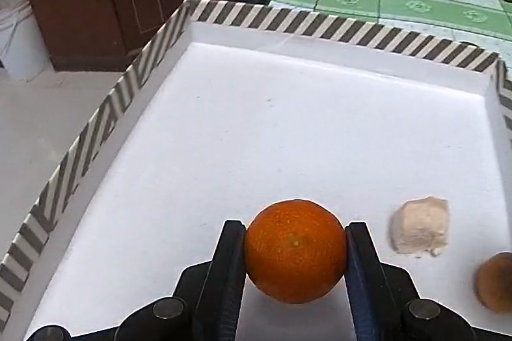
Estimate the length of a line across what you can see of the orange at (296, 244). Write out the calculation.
True size ≈ 3.1 cm
Opposite edges: (296, 199), (296, 304)
Size in the image = 304 - 199 = 105 px
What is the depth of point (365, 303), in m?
0.084
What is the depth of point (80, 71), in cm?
152.0
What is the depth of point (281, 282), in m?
0.105
